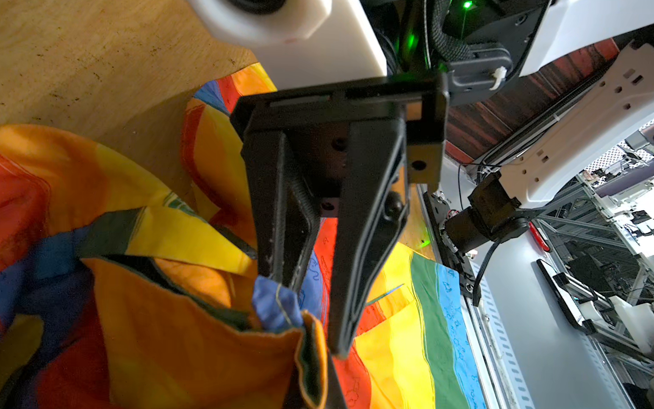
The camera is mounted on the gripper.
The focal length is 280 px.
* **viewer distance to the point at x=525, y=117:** 74.5cm
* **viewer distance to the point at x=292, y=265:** 12.9cm
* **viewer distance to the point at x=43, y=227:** 16.4cm
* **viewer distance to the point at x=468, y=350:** 41.5cm
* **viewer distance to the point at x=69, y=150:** 17.3cm
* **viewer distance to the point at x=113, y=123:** 25.1cm
